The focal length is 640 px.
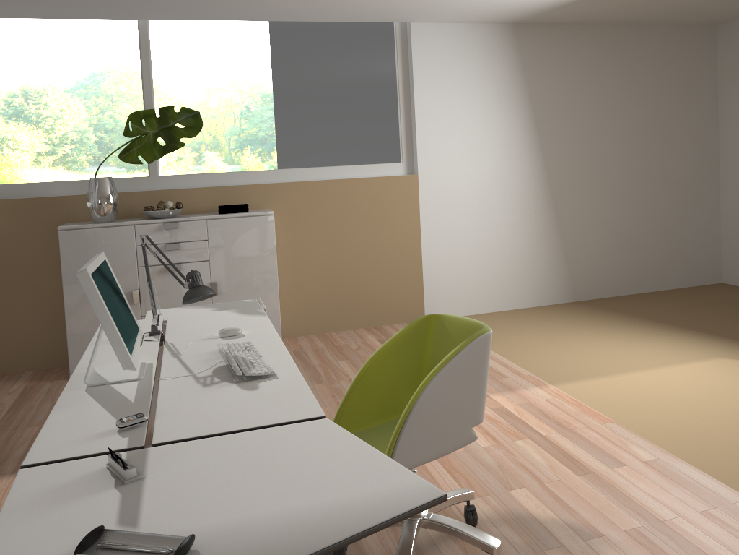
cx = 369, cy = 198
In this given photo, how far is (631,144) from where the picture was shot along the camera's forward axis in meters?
6.21

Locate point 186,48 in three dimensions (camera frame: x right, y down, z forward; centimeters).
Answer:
(-148, -121, 513)

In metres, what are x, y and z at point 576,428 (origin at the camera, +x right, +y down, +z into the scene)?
(1.07, 1.18, 3.28)

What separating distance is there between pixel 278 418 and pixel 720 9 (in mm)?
5619

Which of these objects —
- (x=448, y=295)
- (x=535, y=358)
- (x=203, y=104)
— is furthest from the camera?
(x=448, y=295)

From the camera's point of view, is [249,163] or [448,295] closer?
[249,163]

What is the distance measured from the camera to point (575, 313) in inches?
223

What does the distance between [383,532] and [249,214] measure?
2.83 meters

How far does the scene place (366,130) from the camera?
5.57 meters

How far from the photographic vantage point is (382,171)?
561 cm

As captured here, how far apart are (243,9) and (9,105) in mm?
1907

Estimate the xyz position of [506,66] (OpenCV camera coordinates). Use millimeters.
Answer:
(1250, -1211, 5804)

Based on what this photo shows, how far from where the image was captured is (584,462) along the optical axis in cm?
292

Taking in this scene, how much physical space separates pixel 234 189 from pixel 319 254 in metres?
0.89

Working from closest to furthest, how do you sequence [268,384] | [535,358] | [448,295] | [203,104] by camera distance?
1. [268,384]
2. [535,358]
3. [203,104]
4. [448,295]

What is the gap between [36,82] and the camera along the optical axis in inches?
190

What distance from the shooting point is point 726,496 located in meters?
2.56

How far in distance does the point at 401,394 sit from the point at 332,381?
1846 mm

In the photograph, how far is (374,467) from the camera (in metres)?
1.52

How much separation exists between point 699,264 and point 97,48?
19.7 feet

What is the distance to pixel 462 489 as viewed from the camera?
2.48 metres

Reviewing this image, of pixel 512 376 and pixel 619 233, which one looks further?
pixel 619 233

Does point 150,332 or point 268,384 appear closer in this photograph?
point 268,384
